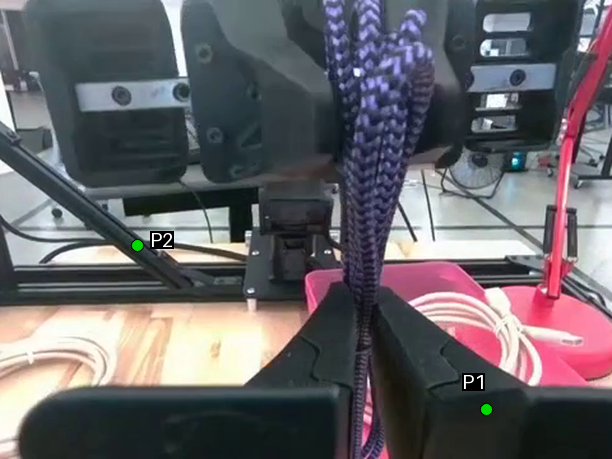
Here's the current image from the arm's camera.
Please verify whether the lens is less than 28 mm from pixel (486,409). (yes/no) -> no
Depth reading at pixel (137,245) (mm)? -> approximately 496 mm
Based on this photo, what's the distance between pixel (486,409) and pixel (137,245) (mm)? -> approximately 503 mm
